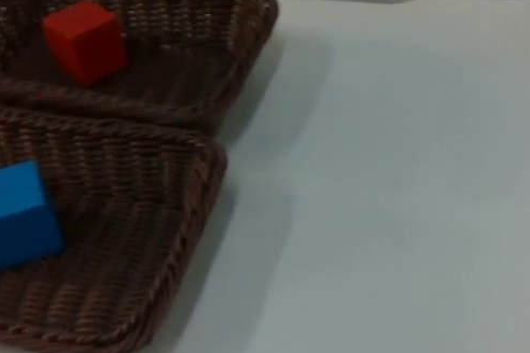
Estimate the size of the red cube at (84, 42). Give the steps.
Real size ≈ 6.9 cm
Opposite edges: (55, 57), (120, 25)
Size in pixels = √((120 - 55)² + (57 - 25)²) = 72 px
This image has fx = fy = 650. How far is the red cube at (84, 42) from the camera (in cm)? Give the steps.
Distance = focal length × real size / size in pixels = 650 × 6.9 / 72 = 62.3 cm
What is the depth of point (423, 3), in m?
0.717
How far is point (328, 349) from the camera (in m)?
0.446
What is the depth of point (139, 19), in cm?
65.2
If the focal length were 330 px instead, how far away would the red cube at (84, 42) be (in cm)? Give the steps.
Distance = focal length × real size / size in pixels = 330 × 6.9 / 72 = 31.6 cm
